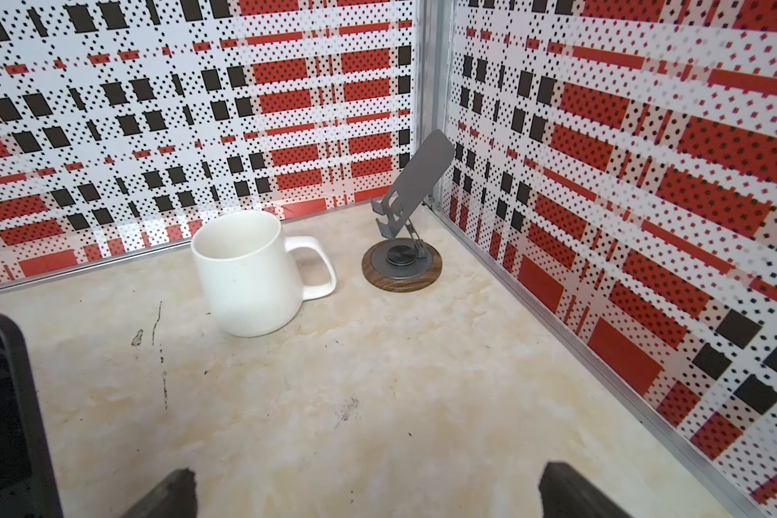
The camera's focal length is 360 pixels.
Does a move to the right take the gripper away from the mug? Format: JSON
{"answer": true}

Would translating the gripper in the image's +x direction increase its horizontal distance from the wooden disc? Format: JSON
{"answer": false}

